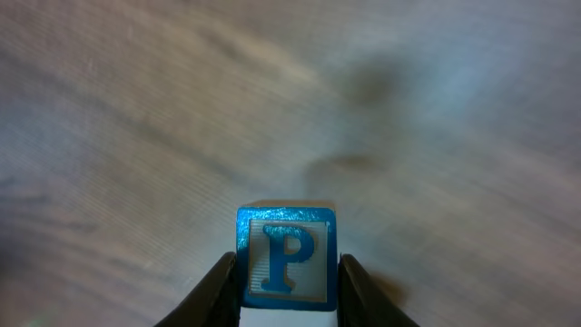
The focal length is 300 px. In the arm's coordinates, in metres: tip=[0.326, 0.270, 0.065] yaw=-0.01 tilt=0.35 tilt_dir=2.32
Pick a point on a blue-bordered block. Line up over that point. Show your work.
Blue-bordered block: at (287, 234)
Going straight down, the gripper lands at: (287, 270)
Offset right in the image ≈ 0.001 m
Offset up in the image ≈ 0.014 m
Image right, in the arm's axes = (cos(yaw), sin(yaw)) = (cos(-0.01), sin(-0.01)) = (1.000, -0.010)
Image up, in the arm's axes = (-sin(yaw), cos(yaw)) = (0.010, 1.000)
Move = offset right × image right + offset up × image up = 0.001 × (1.000, -0.010) + 0.014 × (0.010, 1.000) = (0.001, 0.014) m
Target = tip + move = (0.326, 0.270) + (0.001, 0.014) = (0.327, 0.284) m
Length of the move = √(0.001² + 0.014²) = 0.014 m
Already lined up (within 0.02 m)? 0.014 < 0.02, so yes
